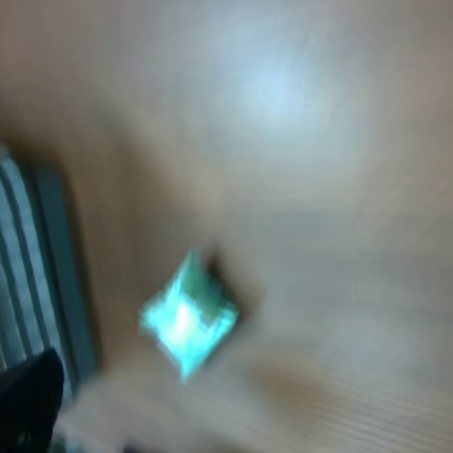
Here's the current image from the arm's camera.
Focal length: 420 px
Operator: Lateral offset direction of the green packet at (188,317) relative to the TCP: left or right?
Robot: Left
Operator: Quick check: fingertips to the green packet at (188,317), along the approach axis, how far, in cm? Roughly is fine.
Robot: Roughly 24 centimeters
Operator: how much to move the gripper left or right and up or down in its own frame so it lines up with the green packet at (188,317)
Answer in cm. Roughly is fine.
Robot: 7 centimeters left; 17 centimeters down
